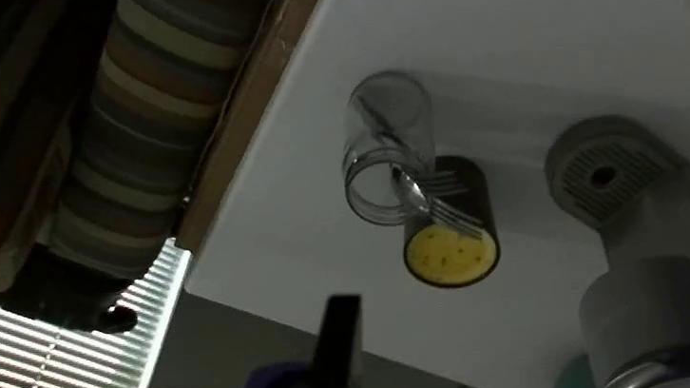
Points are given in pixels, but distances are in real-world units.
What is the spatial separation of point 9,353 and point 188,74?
0.673 m

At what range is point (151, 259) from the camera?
90.0 centimetres

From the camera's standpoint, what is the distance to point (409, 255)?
2.107 feet

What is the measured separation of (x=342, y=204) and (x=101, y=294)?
1.659 ft

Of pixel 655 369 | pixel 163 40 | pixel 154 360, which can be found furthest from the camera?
pixel 154 360

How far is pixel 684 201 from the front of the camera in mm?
625

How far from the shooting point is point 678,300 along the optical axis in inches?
18.51

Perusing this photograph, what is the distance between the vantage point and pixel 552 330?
84.8 cm

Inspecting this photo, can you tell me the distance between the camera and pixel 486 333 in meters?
0.862

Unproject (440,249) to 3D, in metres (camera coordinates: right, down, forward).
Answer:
(0.090, 0.052, 0.645)

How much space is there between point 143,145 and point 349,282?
26.9 centimetres

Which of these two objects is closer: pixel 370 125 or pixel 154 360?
pixel 370 125

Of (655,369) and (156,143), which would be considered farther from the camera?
(156,143)

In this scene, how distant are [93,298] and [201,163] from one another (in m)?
0.398

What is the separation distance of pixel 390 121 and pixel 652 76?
249mm

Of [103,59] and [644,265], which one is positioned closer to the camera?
[644,265]

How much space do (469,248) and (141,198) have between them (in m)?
0.384

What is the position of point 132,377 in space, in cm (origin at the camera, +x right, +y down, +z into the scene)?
(-35.9, 31.5, 122.4)

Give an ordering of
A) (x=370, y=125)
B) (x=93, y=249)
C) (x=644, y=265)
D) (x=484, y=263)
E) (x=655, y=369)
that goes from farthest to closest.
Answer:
1. (x=93, y=249)
2. (x=484, y=263)
3. (x=370, y=125)
4. (x=644, y=265)
5. (x=655, y=369)

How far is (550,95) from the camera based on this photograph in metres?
0.640

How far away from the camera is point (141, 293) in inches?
52.41

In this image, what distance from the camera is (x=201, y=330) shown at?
1287 mm

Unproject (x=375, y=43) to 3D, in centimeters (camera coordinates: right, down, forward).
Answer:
(2.8, -13.1, 62.3)
